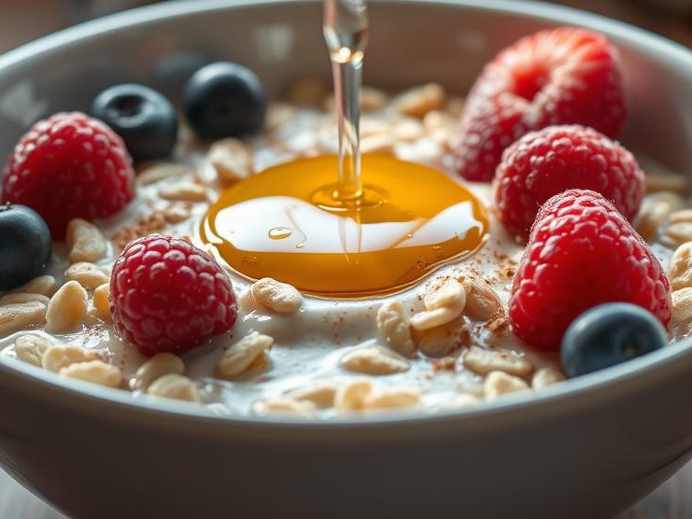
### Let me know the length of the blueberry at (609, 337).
Best guess, 1.4 cm.

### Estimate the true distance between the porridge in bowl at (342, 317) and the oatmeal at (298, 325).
I get 0.6 cm.

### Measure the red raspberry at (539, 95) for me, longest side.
Roughly 3.1 cm at its longest.

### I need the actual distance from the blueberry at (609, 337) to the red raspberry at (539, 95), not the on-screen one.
I get 7.7 cm.

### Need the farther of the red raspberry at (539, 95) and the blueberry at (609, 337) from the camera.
I'd go with the red raspberry.

